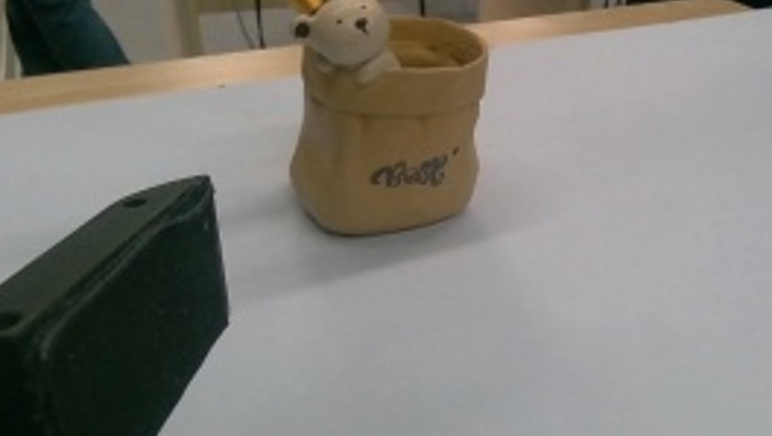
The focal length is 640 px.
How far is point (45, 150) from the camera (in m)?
0.313
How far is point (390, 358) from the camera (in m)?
0.222
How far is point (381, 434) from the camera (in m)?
0.197
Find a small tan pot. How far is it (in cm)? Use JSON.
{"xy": [387, 162], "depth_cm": 25.5}
